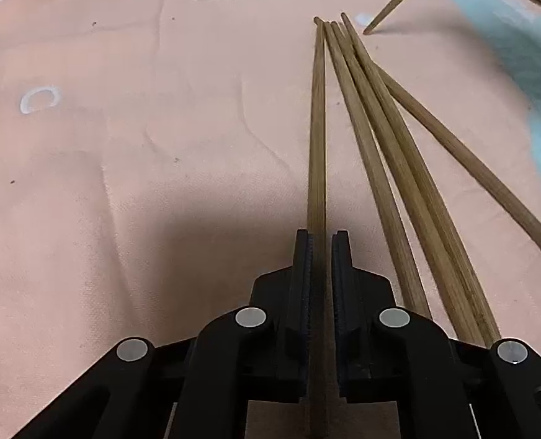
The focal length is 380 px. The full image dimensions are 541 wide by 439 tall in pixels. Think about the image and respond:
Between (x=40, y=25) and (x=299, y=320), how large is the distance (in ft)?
0.944

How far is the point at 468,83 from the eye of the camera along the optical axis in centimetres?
21.0

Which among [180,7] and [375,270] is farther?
[180,7]

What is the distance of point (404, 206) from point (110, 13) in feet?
0.811

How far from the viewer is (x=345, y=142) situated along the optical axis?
0.173 metres

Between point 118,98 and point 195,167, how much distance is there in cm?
6.7

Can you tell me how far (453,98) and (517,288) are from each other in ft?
0.406

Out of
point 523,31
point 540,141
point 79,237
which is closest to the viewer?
point 79,237

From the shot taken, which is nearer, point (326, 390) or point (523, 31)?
point (326, 390)

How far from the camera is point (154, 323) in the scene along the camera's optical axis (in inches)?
4.76

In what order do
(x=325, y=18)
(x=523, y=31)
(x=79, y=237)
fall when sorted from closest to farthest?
(x=79, y=237)
(x=325, y=18)
(x=523, y=31)

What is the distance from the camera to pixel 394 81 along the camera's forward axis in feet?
0.659

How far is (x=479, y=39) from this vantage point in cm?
25.2

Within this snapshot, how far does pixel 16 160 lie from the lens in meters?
0.155

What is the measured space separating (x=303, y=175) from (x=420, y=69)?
124 mm

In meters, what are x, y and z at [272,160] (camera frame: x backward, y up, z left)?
(-0.165, 0.025, -0.001)

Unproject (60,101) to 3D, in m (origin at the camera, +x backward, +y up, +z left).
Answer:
(-0.180, 0.058, 0.117)

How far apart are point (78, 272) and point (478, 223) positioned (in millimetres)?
161

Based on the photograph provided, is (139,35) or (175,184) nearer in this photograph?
(175,184)

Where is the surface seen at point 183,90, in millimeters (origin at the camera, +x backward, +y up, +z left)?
(-190, 66, 47)

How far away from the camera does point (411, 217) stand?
14.8 centimetres

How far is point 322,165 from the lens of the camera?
162 mm

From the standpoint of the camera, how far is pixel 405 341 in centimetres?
7.2
